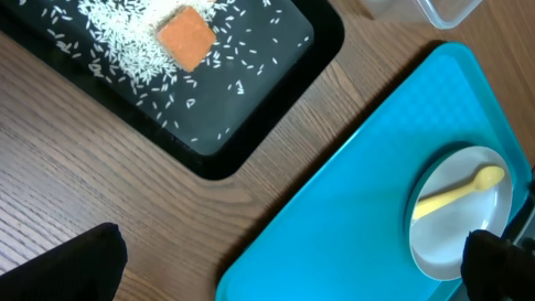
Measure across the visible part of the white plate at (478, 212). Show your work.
Physical size ~ 17.9 cm
Opposite edges: (413, 254), (505, 162)
Size in pixels = sqrt((505 - 413)**2 + (254 - 162)**2) = 130 px
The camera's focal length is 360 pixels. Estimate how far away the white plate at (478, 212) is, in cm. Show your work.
Depth = focal length * physical size / size in pixels = 360 * 17.9 / 130 = 49.6 cm
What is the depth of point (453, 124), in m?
0.455
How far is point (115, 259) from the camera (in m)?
0.092
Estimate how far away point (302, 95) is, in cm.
36.6
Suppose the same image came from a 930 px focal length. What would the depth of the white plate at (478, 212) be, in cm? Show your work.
Depth = focal length * physical size / size in pixels = 930 * 17.9 / 130 = 128.1 cm
